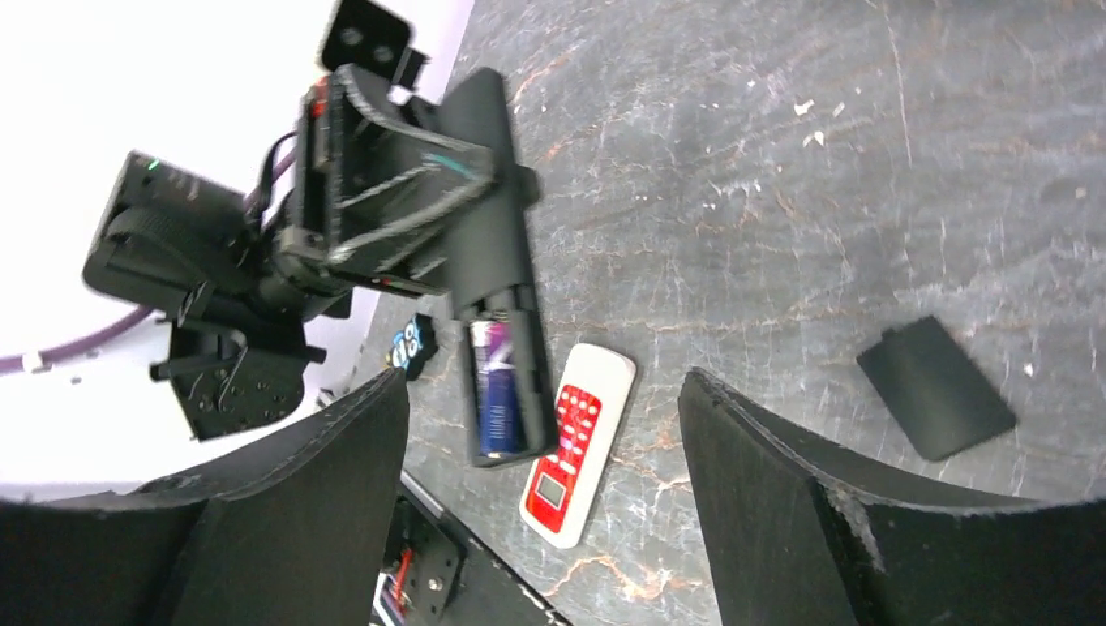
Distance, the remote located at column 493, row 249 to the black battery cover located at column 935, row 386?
Just about 202 millimeters.

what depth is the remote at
The remote sits about 196 millimeters away.

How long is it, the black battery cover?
59 millimeters.

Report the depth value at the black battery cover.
Looks like 245 millimeters.

